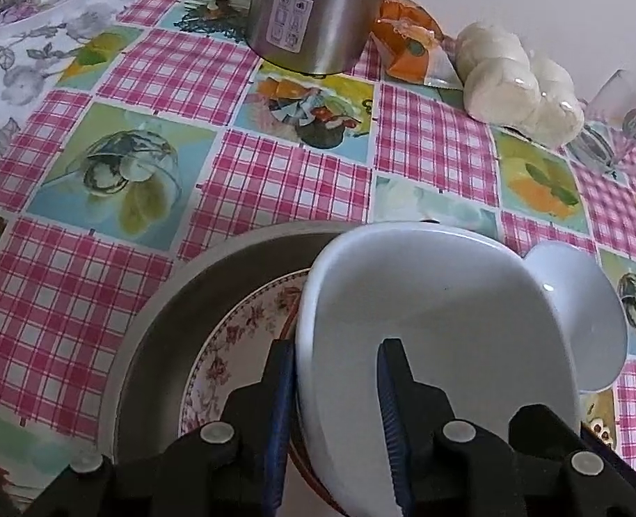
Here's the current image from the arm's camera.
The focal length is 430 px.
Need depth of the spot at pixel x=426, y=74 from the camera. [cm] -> Looks like 40.0 centimetres.
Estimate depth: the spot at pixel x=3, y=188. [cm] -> It's roughly 25.1 centimetres from the lens.
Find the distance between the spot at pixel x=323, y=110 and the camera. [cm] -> 36.4 centimetres or so.
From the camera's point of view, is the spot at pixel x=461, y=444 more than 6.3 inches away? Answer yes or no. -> No
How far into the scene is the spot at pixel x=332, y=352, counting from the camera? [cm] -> Roughly 15.0 centimetres from the viewpoint.
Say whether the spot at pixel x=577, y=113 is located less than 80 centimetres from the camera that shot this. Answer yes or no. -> Yes
